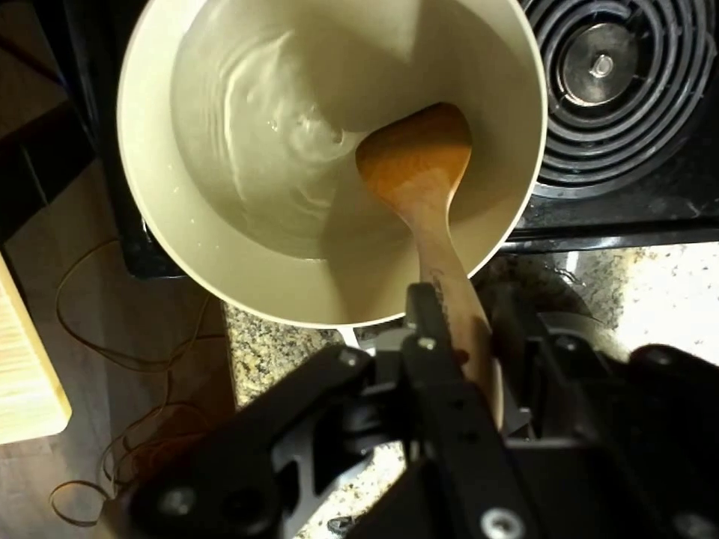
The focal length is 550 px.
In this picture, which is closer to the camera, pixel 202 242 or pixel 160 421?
pixel 202 242

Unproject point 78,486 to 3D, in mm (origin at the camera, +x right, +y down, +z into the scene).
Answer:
(-899, 697, 1775)

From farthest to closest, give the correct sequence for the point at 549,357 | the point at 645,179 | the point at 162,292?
the point at 162,292, the point at 645,179, the point at 549,357

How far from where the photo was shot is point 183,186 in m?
0.38

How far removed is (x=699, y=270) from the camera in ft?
1.98

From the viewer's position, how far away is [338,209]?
0.44m

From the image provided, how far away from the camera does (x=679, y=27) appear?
418 millimetres

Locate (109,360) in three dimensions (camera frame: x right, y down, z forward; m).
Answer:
(-0.713, 0.260, 1.584)

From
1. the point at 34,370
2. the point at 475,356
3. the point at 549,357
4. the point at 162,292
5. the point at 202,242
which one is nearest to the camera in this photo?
the point at 549,357

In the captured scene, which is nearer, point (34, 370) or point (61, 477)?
point (34, 370)

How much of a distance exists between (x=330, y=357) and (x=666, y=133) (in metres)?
0.45

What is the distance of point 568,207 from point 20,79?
4.115 feet

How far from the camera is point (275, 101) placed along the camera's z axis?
399 mm

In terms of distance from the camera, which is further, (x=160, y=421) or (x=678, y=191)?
(x=160, y=421)

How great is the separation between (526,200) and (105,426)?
66.32 inches

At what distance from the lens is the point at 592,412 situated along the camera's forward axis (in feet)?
0.31

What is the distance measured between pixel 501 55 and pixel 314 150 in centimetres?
15.3

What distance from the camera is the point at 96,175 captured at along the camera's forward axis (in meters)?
1.34

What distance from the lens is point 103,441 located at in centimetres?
171.0

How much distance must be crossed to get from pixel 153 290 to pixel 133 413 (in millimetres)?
438

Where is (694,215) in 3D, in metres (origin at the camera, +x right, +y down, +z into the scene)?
(0.310, -0.050, 0.503)

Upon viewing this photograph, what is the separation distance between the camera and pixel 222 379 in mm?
1689

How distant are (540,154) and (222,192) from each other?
229 mm
